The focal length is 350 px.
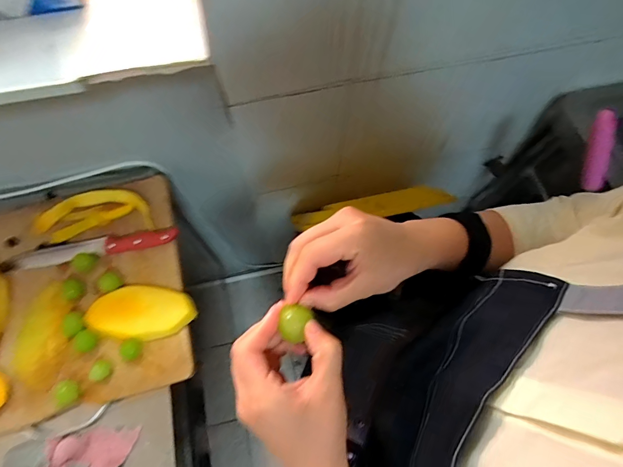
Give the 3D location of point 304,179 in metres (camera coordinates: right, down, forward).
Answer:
(-0.017, -0.127, 0.819)

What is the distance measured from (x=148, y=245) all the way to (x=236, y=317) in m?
0.82

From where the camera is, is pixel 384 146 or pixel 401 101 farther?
pixel 384 146

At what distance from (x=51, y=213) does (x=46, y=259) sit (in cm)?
7.6

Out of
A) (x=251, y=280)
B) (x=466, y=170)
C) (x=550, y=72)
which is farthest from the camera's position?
(x=251, y=280)

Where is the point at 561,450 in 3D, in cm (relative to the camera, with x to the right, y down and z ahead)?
(12.9, 11.2, 17.9)

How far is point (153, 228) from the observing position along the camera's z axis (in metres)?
0.56

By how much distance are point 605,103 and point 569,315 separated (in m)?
0.72

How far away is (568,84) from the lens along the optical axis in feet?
2.31

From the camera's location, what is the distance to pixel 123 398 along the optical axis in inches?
18.92

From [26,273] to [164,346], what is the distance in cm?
24.6

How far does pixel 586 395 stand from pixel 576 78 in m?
0.75

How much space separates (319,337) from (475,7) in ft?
1.72

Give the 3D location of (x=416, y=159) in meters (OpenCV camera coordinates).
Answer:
(0.290, -0.205, 0.953)

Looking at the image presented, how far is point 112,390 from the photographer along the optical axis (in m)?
0.48

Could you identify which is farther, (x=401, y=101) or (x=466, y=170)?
(x=466, y=170)

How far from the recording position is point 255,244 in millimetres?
1106

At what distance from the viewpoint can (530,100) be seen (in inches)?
29.19

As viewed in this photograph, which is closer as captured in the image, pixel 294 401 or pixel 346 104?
pixel 294 401

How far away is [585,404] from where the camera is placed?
0.593 feet

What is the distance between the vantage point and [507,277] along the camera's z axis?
27.1 centimetres

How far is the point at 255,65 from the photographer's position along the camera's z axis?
1.642 feet

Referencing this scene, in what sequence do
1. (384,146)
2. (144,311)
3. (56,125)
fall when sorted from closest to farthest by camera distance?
1. (144,311)
2. (56,125)
3. (384,146)
